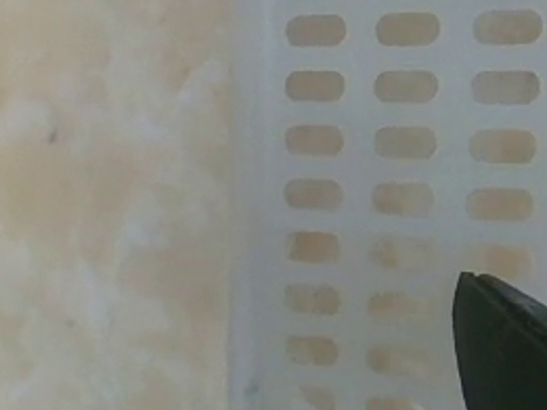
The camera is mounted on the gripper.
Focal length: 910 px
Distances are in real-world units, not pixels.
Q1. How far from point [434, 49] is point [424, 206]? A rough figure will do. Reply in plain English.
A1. The Euclidean distance from point [424, 206] to point [434, 49] measures 4 cm.

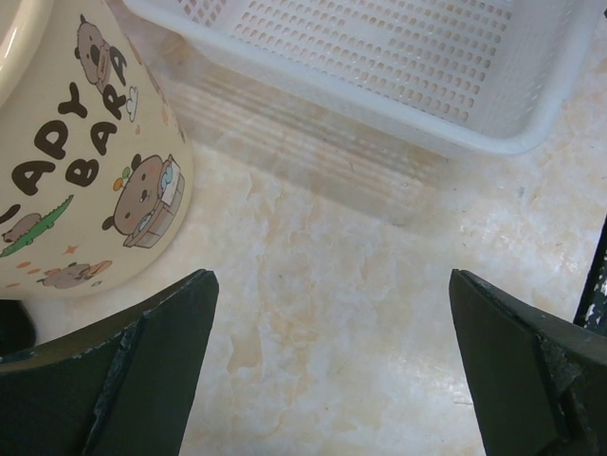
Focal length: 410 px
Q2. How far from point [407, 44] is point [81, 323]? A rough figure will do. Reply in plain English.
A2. The Euclidean distance from point [81, 323] to point [407, 44] measures 41 cm.

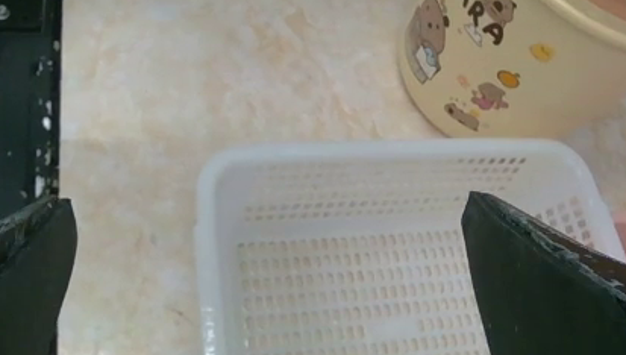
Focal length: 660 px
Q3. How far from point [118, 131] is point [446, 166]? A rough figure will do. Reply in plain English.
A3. The Euclidean distance from point [446, 166] to point [118, 131] measures 30 cm.

